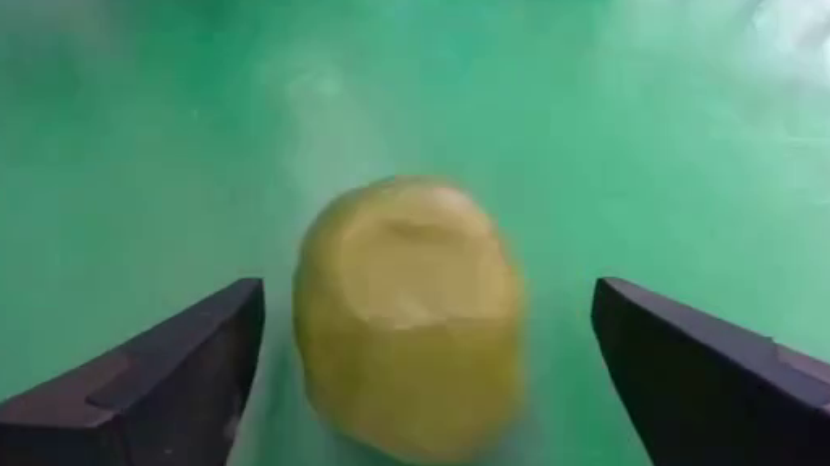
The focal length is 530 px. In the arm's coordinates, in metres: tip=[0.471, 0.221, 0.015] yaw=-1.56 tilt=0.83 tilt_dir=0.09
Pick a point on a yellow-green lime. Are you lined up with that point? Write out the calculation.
Yellow-green lime: at (411, 317)
Where the gripper would land, going straight down: (445, 312)
Error right in the picture ~ -0.005 m
Error up in the picture ~ -0.009 m
Picture right, in the arm's axes = (cos(yaw), sin(yaw)) = (cos(-1.56), sin(-1.56)) = (0.011, -1.000)
Picture up, in the arm's axes = (-sin(yaw), cos(yaw)) = (1.000, 0.011)
Move = error right * picture right + error up * picture up = -0.005 * (0.011, -1.000) + (-0.009) * (1.000, 0.011) = (-0.009, 0.005) m
Target = tip + move = (0.471, 0.221) + (-0.009, 0.005) = (0.462, 0.226) m
Distance to move = sqrt((-0.009)**2 + 0.005**2) = 0.010 m
Lined up (within 0.02 m)? 0.010 < 0.02, so yes
